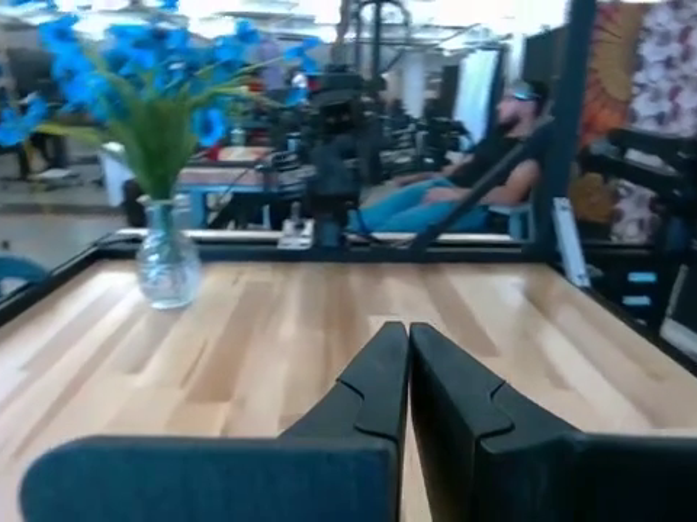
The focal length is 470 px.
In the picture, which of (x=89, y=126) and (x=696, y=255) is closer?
(x=89, y=126)

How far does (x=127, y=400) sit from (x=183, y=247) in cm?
17.0

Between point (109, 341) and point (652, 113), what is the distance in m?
3.143

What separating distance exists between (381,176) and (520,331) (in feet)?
0.825

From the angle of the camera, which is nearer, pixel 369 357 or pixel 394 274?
pixel 369 357

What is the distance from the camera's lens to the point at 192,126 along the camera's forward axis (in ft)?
1.558

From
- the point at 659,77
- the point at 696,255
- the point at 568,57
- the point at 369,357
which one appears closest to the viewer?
the point at 369,357

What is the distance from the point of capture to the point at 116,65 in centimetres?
42.8

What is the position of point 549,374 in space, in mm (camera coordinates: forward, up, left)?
(449, -111, -196)

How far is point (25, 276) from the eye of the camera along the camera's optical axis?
0.609 meters

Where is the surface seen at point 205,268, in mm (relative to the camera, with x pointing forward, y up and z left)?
(723, -12, 216)

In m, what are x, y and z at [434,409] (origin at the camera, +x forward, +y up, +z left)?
(0.078, -0.025, -0.015)

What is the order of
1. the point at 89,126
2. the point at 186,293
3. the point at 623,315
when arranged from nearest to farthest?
the point at 89,126 < the point at 186,293 < the point at 623,315

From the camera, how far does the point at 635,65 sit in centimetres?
280.0

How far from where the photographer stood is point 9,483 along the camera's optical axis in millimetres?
317

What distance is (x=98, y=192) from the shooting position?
526.6cm

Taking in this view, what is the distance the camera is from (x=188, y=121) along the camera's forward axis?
471 mm

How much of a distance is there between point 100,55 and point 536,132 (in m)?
0.595

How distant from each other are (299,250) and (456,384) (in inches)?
27.12

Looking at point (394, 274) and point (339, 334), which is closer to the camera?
point (339, 334)

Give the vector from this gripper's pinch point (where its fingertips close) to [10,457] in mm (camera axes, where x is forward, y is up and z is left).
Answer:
(232, -120, 255)

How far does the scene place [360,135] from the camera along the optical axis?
1.864ft

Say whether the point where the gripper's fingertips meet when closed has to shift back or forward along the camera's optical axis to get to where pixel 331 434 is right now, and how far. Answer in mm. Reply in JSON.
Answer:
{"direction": "back", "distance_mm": 50}

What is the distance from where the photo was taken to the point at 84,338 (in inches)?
19.94

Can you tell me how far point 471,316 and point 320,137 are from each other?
284 millimetres

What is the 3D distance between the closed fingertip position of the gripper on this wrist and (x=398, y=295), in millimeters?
529

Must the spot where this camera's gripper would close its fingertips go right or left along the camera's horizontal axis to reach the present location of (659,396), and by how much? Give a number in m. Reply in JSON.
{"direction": "right", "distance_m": 0.270}
